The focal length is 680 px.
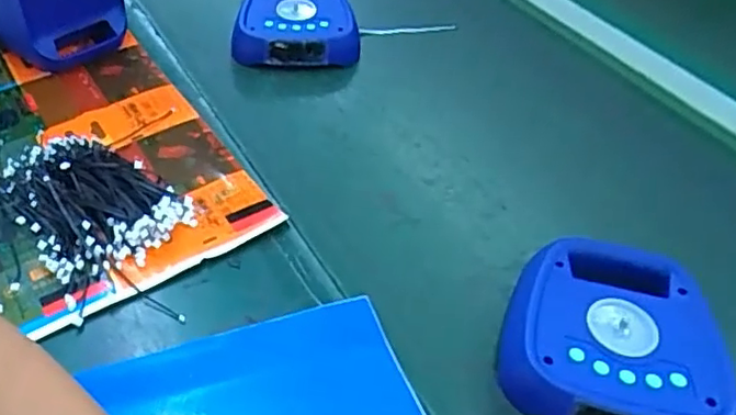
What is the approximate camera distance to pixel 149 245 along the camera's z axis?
0.602 meters

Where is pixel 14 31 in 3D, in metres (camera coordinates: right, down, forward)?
(-0.405, -0.202, 0.714)

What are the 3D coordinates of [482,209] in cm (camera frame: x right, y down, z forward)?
(10.8, 0.0, 71.0)

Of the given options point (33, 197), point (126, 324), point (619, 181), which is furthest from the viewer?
point (619, 181)

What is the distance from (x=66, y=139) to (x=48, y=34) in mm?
143

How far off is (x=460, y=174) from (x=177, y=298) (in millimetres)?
321

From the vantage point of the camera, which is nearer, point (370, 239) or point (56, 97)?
point (370, 239)

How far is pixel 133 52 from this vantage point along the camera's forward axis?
2.641 ft

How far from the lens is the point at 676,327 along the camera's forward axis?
581 mm

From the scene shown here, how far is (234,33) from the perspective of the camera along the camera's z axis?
823 mm

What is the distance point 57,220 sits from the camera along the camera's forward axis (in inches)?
23.87

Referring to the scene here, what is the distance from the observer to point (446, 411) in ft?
1.833

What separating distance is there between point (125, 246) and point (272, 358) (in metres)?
0.173

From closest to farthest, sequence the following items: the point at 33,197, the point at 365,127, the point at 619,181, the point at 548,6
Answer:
the point at 33,197 → the point at 619,181 → the point at 365,127 → the point at 548,6

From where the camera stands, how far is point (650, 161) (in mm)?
704

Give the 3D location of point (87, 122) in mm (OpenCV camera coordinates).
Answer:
(-314, -95, 715)

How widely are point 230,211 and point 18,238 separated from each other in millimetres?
205

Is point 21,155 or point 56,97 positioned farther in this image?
point 56,97

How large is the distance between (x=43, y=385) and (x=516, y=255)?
44.8 centimetres

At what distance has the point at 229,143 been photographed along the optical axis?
72.1cm

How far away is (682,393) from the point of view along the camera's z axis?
546 millimetres

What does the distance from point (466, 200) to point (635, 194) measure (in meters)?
0.149

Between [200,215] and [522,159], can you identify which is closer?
[200,215]
